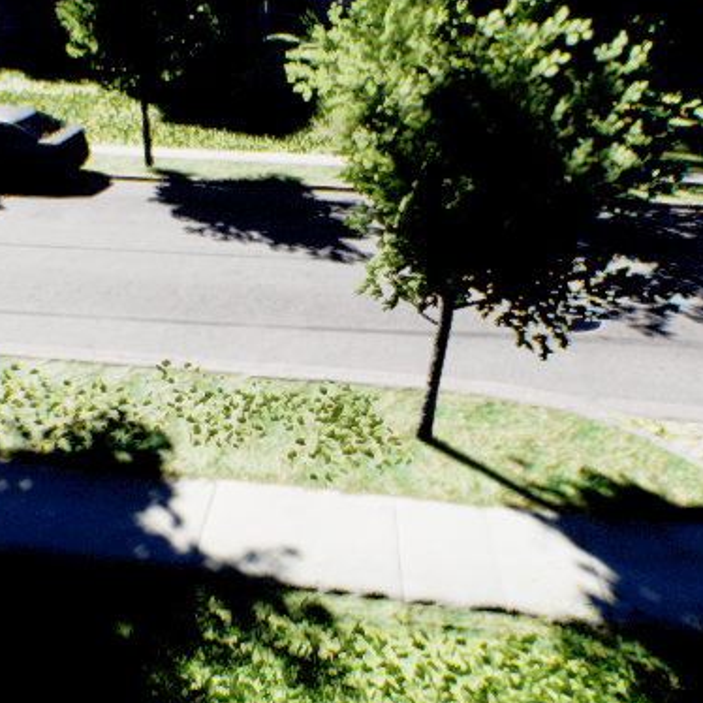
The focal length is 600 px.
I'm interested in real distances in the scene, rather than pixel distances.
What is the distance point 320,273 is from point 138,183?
7.21 meters

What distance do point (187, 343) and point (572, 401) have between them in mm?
5151

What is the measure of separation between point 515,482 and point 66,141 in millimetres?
13219

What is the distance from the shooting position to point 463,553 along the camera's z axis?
552 centimetres

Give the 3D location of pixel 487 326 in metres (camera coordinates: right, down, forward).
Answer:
(2.00, -0.39, 9.52)

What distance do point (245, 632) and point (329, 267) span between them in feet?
24.4

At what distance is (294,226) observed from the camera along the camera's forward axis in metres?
12.9

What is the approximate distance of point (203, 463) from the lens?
20.1 feet

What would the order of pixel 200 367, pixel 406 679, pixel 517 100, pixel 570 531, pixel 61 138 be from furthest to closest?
1. pixel 61 138
2. pixel 200 367
3. pixel 570 531
4. pixel 406 679
5. pixel 517 100

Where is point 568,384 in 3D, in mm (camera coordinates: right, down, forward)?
(2749, 422, 8255)

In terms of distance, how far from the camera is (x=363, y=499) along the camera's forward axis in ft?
19.6

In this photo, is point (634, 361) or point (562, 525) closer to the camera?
point (562, 525)

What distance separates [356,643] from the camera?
4.66 meters

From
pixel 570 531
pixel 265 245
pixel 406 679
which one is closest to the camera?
pixel 406 679

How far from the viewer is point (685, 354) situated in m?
9.22

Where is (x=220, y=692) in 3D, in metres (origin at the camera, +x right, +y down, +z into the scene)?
(-0.92, 2.34, 4.07)

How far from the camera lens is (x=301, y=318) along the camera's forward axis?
366 inches

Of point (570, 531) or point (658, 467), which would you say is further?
point (658, 467)

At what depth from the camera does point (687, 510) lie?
6.30 meters

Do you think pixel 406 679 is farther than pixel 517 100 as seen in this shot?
Yes

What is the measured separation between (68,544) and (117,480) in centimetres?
85

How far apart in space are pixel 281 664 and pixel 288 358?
4.49 metres

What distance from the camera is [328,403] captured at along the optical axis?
285 inches
